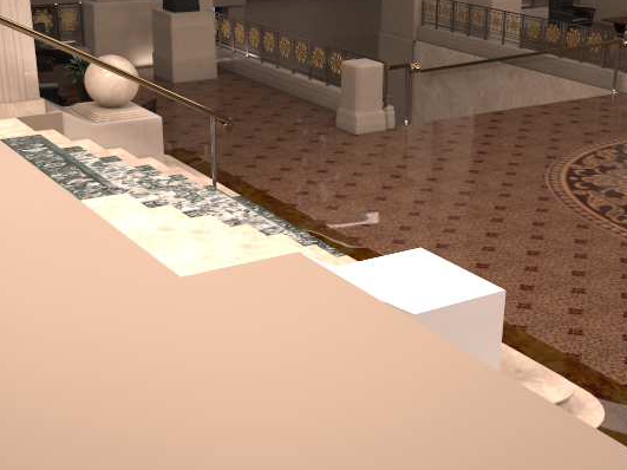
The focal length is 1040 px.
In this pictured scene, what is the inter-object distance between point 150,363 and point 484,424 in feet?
5.15

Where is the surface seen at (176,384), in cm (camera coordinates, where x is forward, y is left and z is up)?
(461, 61, -66)

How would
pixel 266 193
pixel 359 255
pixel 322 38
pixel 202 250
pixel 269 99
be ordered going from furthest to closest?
pixel 322 38 → pixel 269 99 → pixel 266 193 → pixel 359 255 → pixel 202 250

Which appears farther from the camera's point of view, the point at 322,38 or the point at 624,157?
the point at 322,38

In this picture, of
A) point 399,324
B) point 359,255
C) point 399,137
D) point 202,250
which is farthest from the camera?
point 399,137

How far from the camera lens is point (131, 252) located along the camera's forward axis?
6.14m

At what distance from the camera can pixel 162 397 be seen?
450 centimetres

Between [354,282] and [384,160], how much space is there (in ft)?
19.1

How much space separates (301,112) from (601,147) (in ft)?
12.6

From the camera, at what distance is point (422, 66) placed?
18.8 meters

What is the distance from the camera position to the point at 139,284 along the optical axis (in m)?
5.69

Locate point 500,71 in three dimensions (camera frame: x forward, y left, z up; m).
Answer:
(17.07, -3.05, 2.66)

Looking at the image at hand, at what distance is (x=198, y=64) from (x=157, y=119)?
18.4 ft

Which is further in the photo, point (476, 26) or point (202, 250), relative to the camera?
point (476, 26)

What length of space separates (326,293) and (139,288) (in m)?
1.00

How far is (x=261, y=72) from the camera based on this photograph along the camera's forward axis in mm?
15235

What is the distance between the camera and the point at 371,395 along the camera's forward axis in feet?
14.8

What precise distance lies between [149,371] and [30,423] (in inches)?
24.7

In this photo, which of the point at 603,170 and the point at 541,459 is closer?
the point at 541,459

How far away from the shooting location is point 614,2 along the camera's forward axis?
20662 mm

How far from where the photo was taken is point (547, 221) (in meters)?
9.65

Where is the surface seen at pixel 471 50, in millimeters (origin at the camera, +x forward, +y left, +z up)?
(17641, -2667, 3099)

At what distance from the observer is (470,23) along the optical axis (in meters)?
18.5
